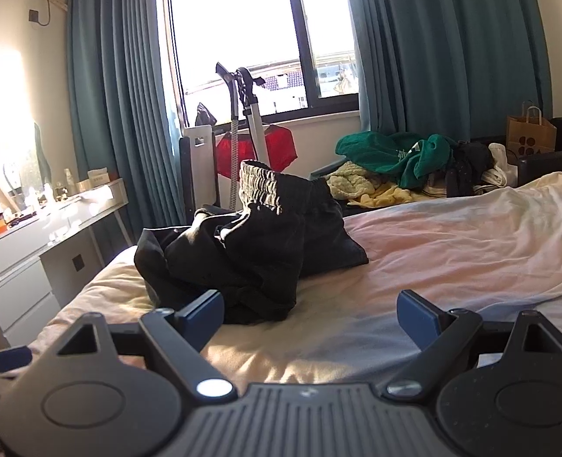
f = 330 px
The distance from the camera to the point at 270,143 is 146.8 centimetres.
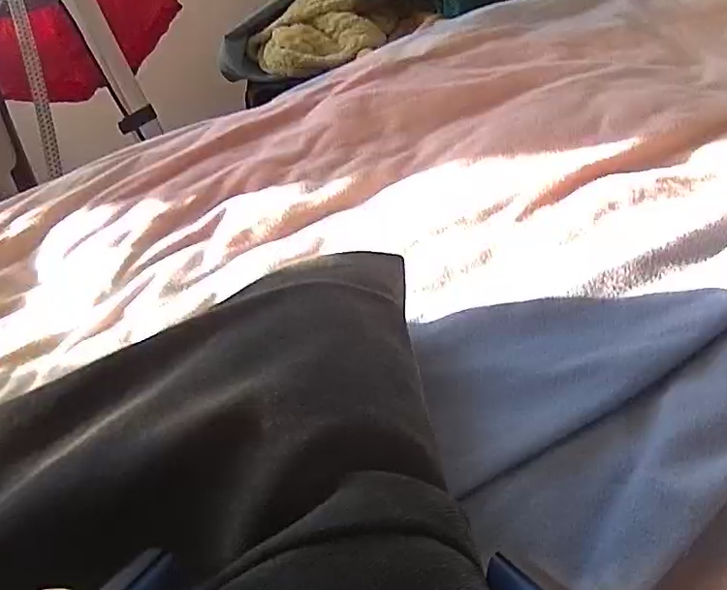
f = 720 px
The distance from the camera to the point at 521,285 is 31.3 centimetres.
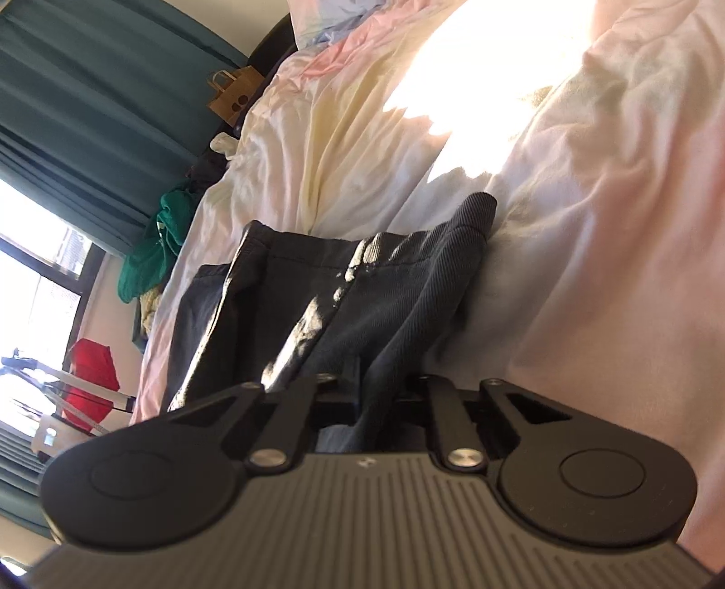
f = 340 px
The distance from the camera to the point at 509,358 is 12.6 centimetres.
